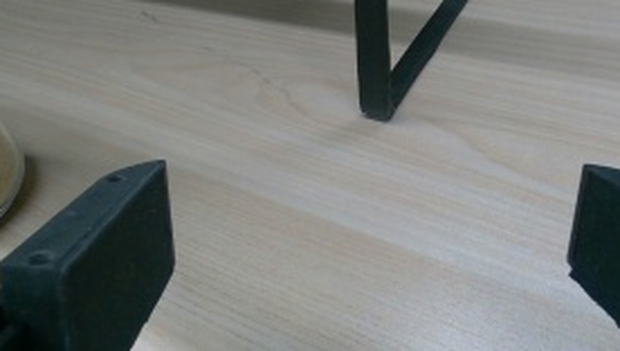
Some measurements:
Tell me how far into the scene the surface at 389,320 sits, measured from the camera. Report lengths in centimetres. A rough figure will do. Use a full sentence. Measured from the camera, the surface at 389,320 is 13 cm away.
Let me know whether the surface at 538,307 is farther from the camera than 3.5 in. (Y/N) Y
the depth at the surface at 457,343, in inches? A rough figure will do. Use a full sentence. In this image, the depth of the surface at 457,343 is roughly 5 in.
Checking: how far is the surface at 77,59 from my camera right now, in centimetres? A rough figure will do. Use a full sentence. In this image, the depth of the surface at 77,59 is roughly 27 cm.
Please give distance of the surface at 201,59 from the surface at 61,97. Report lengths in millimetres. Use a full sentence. A straight line from the surface at 201,59 to the surface at 61,97 would be 69 mm long.
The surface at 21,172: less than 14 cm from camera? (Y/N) N
